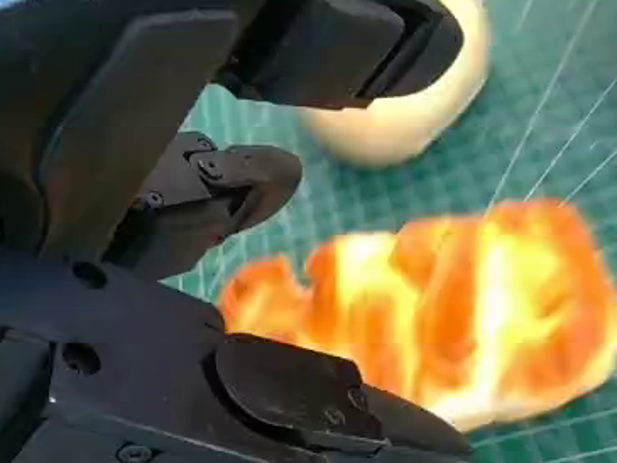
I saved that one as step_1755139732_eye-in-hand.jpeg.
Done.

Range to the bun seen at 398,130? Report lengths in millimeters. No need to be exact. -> Roughly 247 mm.
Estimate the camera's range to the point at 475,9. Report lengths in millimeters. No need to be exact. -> Estimated at 252 mm.
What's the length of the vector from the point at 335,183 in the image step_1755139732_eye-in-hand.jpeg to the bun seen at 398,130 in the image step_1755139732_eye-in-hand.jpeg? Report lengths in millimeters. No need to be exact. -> The distance is about 35 mm.
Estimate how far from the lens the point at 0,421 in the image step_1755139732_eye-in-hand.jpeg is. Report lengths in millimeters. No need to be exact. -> That's 66 mm.
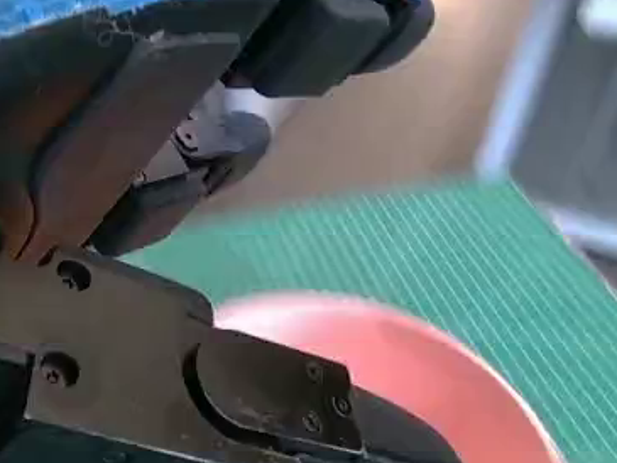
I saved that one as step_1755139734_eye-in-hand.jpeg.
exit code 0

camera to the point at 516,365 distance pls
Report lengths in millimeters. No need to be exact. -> Somewhere near 444 mm.
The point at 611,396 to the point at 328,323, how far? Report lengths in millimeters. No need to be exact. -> About 210 mm, straight-line.
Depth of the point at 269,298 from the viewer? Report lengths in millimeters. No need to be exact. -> 472 mm or so.
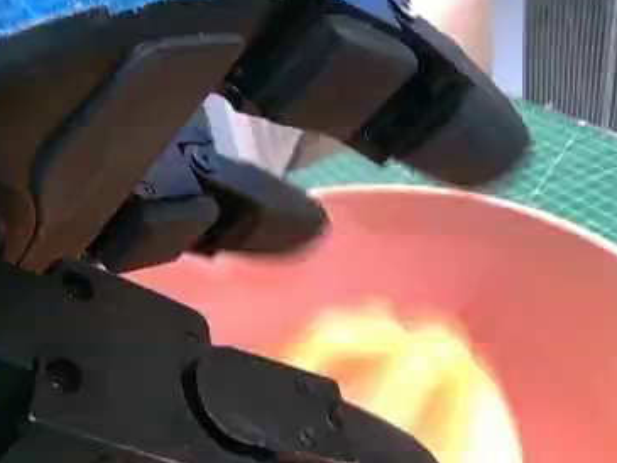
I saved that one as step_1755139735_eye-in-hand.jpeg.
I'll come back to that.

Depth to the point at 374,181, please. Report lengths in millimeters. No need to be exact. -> About 444 mm from the camera.
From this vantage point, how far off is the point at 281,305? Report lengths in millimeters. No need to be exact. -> Estimated at 235 mm.
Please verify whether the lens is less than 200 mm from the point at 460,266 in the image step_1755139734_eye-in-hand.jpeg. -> Nope.
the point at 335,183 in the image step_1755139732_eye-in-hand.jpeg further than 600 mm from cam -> Nope.
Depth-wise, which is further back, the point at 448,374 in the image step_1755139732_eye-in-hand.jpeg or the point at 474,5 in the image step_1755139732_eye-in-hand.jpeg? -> The point at 474,5 in the image step_1755139732_eye-in-hand.jpeg is more distant.
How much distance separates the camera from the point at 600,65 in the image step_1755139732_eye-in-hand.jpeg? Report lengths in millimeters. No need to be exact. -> The camera is 256 mm from the point at 600,65 in the image step_1755139732_eye-in-hand.jpeg.
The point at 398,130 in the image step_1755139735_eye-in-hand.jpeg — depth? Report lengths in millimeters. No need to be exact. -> The camera is 134 mm from the point at 398,130 in the image step_1755139735_eye-in-hand.jpeg.
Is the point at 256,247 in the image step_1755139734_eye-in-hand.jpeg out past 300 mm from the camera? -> Yep.
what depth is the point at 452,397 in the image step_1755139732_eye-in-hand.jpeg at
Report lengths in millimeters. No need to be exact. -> 155 mm, roughly.
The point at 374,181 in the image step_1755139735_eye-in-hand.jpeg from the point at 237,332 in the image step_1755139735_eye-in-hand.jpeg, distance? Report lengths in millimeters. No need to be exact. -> About 230 mm apart.
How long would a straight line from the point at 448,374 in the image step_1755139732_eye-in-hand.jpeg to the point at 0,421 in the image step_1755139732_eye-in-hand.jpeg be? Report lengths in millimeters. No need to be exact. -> I get 111 mm.
